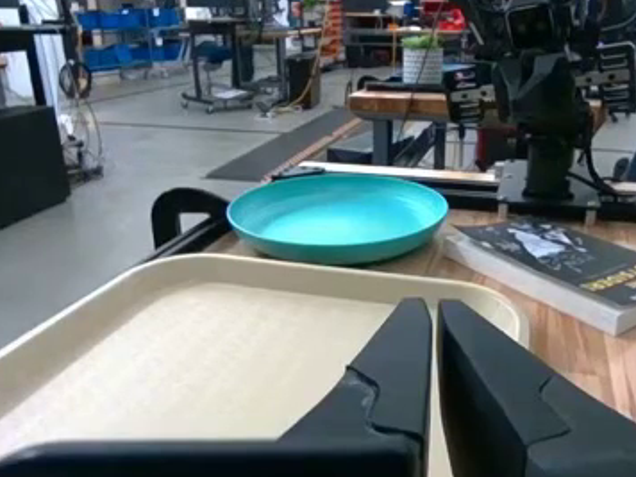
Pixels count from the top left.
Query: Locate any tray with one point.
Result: <88, 393>
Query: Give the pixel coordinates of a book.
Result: <577, 265>
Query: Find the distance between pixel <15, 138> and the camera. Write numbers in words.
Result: three hundred sixteen centimetres
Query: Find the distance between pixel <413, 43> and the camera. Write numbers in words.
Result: one hundred eighty-six centimetres
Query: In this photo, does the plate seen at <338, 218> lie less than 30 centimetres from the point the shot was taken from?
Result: no
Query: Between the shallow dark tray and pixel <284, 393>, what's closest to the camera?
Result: not found
